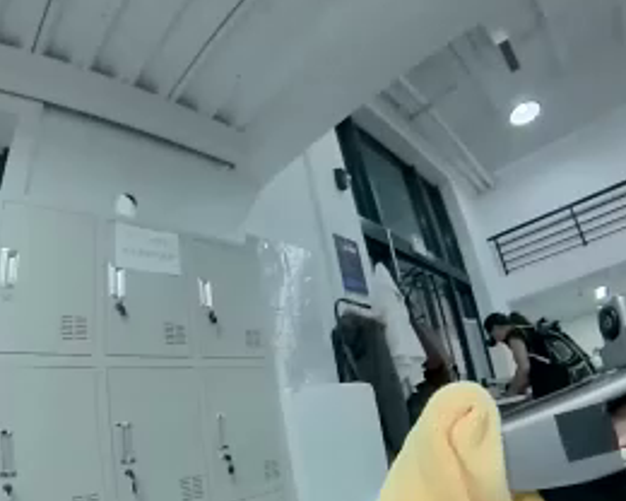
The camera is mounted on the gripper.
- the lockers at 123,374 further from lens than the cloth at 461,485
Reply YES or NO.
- YES
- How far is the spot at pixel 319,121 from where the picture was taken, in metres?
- ~1.978 metres
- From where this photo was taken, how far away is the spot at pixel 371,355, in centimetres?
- ~185.3 centimetres
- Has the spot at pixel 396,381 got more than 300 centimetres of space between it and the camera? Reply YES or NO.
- NO
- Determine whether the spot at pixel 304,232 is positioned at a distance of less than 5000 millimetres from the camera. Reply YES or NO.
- YES
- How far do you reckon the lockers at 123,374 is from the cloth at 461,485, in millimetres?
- ~969 millimetres
